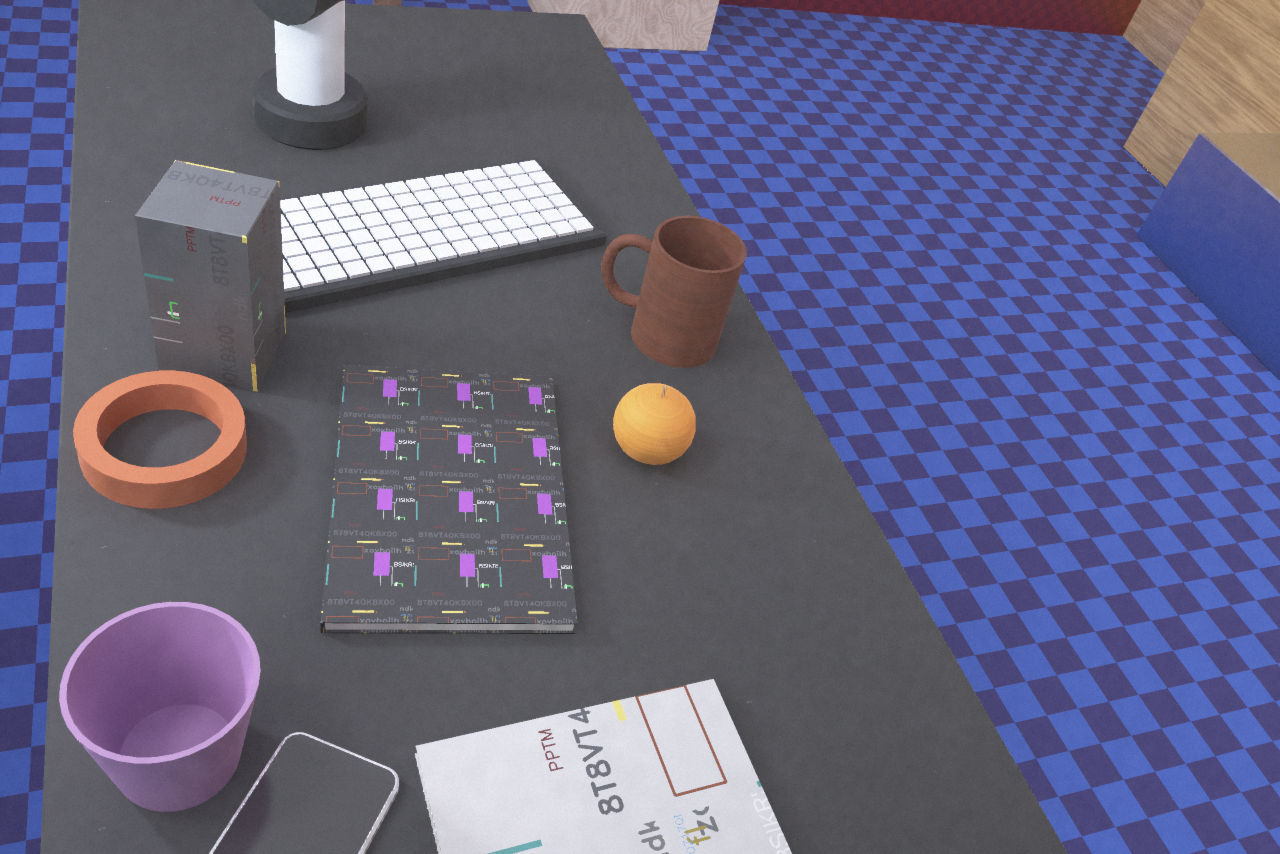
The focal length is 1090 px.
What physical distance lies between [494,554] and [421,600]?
0.059 meters

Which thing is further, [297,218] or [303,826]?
[297,218]

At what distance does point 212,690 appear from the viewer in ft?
1.944

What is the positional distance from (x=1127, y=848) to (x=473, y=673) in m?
1.208

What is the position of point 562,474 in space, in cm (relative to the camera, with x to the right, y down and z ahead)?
(-5.5, 3.4, 78.0)

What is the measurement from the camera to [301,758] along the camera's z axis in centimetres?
58.7

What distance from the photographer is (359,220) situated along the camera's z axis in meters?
0.914

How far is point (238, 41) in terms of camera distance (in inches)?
43.79

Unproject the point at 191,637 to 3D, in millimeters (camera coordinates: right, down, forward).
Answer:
(-235, 110, 572)

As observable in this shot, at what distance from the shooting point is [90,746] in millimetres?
500

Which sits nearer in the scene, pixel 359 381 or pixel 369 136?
pixel 359 381

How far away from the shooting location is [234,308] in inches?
28.59

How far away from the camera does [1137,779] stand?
1.569 meters

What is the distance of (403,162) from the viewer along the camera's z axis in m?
1.017

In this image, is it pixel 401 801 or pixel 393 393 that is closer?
pixel 401 801

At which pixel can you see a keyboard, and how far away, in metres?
[426, 230], 0.923 metres

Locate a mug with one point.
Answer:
(680, 291)

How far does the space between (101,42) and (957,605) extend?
4.574 ft

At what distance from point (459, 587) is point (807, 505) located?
27.0cm
